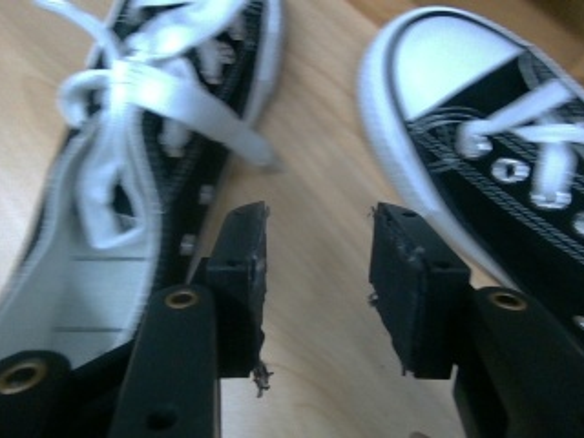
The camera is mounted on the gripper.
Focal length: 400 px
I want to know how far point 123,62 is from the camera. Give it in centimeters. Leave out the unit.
12.5

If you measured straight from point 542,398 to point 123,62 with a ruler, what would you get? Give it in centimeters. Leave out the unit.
13.5

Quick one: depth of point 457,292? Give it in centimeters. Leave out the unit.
7.5

